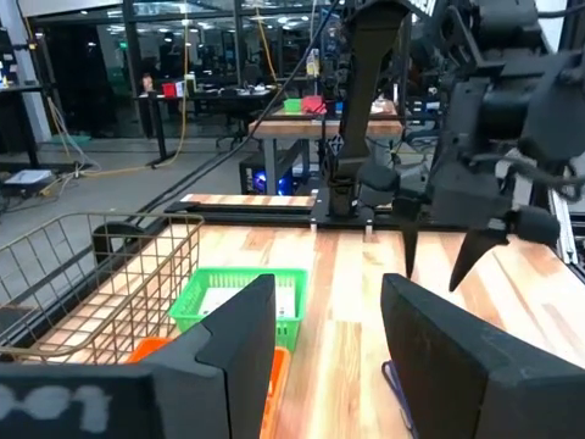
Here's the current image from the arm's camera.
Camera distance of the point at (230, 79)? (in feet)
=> 15.2
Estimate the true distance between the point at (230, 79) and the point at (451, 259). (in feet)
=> 14.5
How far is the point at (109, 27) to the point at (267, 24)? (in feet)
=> 6.0
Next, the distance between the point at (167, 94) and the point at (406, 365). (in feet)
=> 15.8
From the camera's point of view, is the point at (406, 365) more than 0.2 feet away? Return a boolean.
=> true
